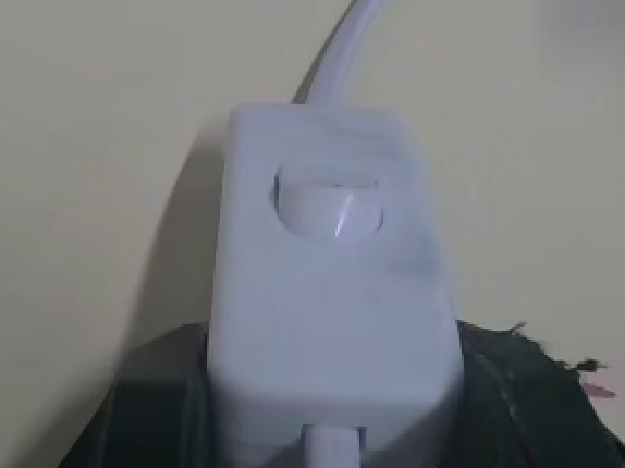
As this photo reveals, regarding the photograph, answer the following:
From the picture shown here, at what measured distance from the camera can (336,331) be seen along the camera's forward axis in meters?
0.086

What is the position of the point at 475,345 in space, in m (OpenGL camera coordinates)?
(0.016, -0.011, -0.086)

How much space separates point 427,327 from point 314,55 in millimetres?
84

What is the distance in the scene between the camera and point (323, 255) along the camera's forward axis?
9.4 centimetres

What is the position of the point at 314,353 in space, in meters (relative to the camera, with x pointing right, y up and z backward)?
(0.000, -0.012, -0.083)

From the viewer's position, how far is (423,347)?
8.5 centimetres

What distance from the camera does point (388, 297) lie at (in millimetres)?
90

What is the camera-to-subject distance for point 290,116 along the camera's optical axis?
0.384ft

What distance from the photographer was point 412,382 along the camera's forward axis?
0.270 ft

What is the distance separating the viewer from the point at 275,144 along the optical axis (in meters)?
0.111

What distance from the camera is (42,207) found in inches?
4.57

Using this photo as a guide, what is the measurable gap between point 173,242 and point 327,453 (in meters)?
0.051

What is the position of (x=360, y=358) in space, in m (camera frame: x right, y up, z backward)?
(0.005, -0.012, -0.083)

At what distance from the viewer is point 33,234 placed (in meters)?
0.113
